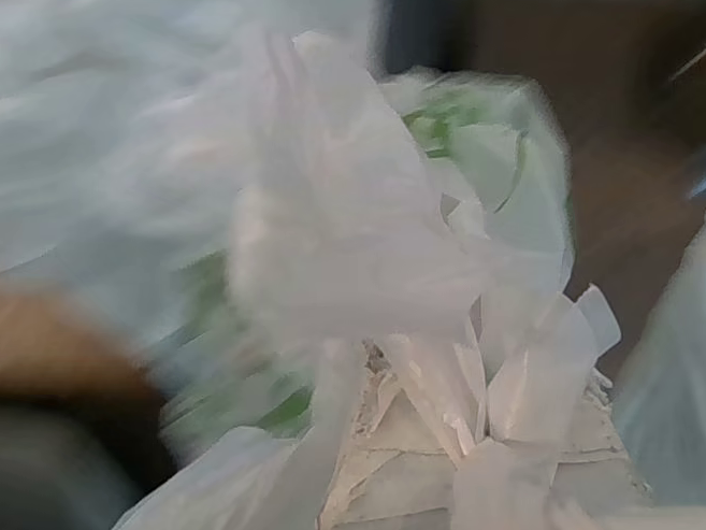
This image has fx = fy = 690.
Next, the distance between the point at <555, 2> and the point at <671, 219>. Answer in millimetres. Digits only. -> 244
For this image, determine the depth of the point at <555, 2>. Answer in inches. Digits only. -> 27.2
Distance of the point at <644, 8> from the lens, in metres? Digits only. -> 0.682
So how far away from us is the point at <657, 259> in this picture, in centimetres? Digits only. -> 65.0
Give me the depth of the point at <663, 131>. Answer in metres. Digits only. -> 0.659
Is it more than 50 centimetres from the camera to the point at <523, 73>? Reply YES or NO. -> YES.
